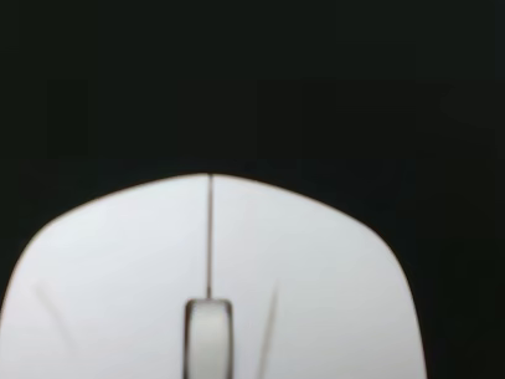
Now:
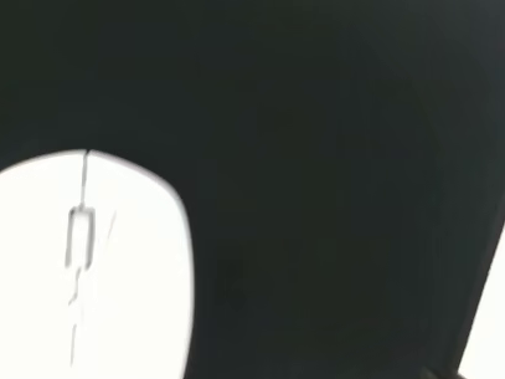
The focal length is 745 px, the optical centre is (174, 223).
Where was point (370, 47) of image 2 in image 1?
out of view
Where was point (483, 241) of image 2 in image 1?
out of view
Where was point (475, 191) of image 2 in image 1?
out of view
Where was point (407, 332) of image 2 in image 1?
out of view
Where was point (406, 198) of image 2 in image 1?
out of view
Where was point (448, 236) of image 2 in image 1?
out of view
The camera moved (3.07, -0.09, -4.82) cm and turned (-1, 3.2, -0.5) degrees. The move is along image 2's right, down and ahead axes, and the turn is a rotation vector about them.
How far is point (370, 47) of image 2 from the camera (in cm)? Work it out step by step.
Same point in image 1: out of view, so can't triangulate
Depth ≈ 21.6 cm
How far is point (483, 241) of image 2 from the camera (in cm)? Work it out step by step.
Same point in image 1: out of view, so can't triangulate
Depth ≈ 22.4 cm
